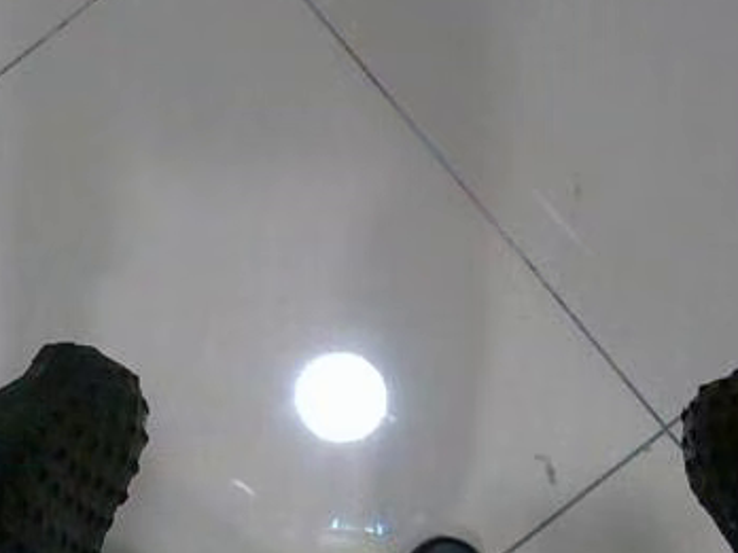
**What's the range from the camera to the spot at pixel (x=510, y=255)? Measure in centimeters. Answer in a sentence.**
The estimated depth of the spot at pixel (x=510, y=255) from the camera is 63.3 cm.

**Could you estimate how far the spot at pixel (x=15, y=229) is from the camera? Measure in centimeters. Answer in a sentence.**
The distance from the camera to the spot at pixel (x=15, y=229) is 67.3 cm.

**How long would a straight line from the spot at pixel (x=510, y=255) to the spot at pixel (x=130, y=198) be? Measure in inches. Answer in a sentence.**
The spot at pixel (x=130, y=198) lies at a distance from the spot at pixel (x=510, y=255) of about 11.6 in.

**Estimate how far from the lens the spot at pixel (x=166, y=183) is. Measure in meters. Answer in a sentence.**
The z-distance from the camera to the spot at pixel (x=166, y=183) is 0.668 m.

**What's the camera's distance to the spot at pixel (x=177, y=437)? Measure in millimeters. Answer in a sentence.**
The estimated depth of the spot at pixel (x=177, y=437) from the camera is 629 mm.

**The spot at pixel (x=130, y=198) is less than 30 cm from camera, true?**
no

